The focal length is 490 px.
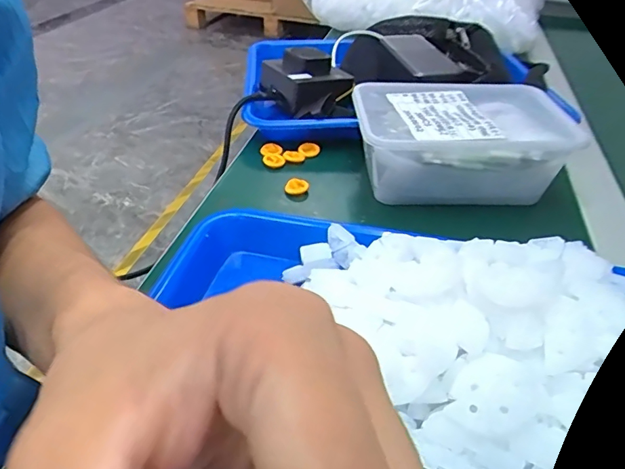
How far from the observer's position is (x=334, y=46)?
63.1cm

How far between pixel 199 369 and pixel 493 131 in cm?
33.4

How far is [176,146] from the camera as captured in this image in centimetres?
194.5

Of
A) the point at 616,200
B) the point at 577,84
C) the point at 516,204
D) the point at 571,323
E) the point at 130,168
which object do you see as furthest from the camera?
the point at 130,168

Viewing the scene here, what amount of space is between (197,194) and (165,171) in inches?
7.46

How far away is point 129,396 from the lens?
10.1cm

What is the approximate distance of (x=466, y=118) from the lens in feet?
1.292

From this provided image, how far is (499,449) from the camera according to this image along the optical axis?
19.1 cm

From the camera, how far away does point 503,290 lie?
0.224 metres

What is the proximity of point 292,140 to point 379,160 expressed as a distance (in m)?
0.123

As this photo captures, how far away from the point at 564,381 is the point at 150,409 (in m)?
0.178

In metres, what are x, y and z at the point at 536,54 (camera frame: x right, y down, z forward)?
(0.289, -0.232, 0.631)

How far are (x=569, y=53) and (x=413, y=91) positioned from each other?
697 mm

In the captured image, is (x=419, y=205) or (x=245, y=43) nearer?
(x=419, y=205)

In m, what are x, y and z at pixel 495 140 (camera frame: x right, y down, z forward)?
(0.135, -0.069, 0.361)

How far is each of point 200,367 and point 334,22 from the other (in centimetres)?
73.5

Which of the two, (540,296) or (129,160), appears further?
(129,160)

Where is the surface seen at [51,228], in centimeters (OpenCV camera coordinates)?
(-14.6, -0.3, 27.2)

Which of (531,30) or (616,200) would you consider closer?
(616,200)

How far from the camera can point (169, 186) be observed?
1614 mm

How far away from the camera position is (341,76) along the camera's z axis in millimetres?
516

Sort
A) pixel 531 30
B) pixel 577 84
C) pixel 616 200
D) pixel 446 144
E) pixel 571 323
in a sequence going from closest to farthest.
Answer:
pixel 571 323, pixel 446 144, pixel 616 200, pixel 531 30, pixel 577 84

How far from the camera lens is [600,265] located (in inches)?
9.90
